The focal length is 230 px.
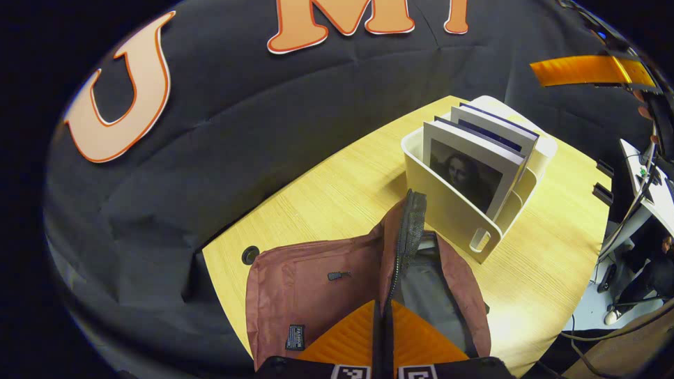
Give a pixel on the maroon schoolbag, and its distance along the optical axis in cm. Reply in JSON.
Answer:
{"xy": [307, 288], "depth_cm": 32.4}

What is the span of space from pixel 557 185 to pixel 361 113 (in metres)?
0.63

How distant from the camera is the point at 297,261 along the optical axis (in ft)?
1.15

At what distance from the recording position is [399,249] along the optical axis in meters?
0.14

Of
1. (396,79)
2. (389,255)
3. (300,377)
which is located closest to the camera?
(300,377)

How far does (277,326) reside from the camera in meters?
0.28

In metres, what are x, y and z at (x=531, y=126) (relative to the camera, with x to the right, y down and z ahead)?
(0.468, -0.205, 0.381)

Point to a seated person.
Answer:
[655,260]

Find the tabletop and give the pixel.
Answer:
[250, 254]

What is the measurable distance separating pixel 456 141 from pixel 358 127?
40.3 cm

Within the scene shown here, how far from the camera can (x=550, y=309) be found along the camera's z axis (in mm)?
216

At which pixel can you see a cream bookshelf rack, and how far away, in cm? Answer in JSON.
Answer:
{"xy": [453, 215], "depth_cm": 35.2}

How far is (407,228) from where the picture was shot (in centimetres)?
14.6

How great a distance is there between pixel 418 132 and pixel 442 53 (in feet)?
1.71

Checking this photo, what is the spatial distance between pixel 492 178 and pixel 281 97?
43.5 centimetres

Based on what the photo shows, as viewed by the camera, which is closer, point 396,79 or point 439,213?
point 439,213

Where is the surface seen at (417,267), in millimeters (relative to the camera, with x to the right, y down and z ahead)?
(143, 160, 363)

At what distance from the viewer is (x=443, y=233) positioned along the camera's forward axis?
42.2 centimetres

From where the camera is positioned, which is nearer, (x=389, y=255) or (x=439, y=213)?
(x=389, y=255)

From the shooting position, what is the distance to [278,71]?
388mm

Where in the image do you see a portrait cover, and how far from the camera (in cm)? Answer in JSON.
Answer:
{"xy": [463, 170], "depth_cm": 30.7}

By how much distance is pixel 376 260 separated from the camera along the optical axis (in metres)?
0.35

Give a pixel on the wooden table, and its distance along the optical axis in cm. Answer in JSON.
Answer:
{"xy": [320, 191], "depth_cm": 59.8}
